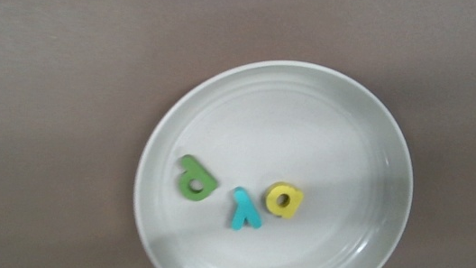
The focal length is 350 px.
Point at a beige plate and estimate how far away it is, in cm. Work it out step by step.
Location: (355, 117)
Edges: (149, 259), (395, 122)
Apparent size = √((395 - 149)² + (259 - 122)²) = 282 px
Physical size ≈ 19.7 cm
Depth = focal length × physical size / apparent size = 350 × 19.7 / 282 = 24.5 cm
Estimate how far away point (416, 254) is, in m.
0.299
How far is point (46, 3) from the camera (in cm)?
22.2
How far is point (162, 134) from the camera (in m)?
0.230
